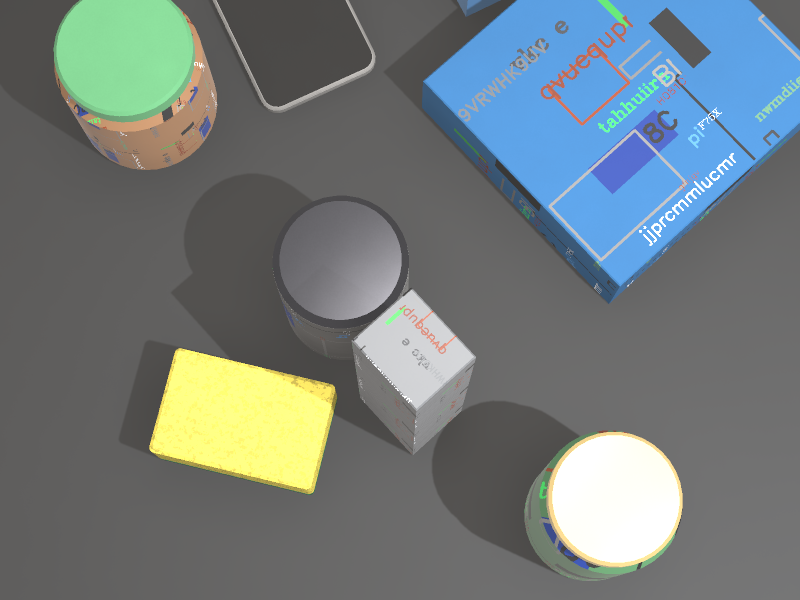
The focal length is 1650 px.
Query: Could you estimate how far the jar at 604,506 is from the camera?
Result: 33.2 in
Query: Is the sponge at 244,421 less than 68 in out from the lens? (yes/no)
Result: yes
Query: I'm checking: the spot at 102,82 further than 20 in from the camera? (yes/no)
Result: yes
